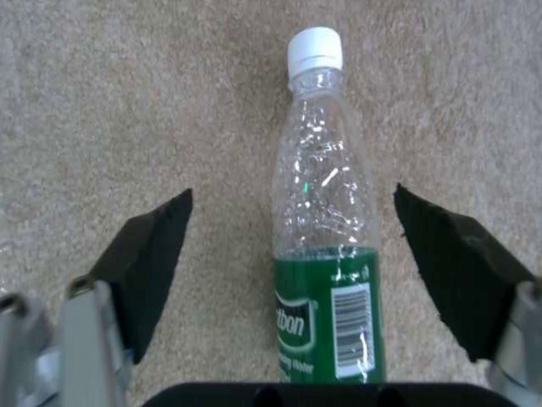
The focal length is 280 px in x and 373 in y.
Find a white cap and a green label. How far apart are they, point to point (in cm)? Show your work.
White cap: at (315, 47), depth ≈ 14.7 cm
Green label: at (328, 295), depth ≈ 13.1 cm
Offset in the image plane ≈ 9.6 cm
Depth offset = 14.7 - 13.1 = 1.6 cm
Straight-line distance = sqrt(offset in the image plane^2 + depth offset^2) = sqrt(9.6^2 + 1.6^2) = 9.7 cm
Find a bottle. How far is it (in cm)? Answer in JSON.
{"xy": [330, 327], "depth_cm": 12.9}
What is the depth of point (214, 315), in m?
0.16
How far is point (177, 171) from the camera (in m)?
0.16
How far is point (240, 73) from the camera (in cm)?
17.2
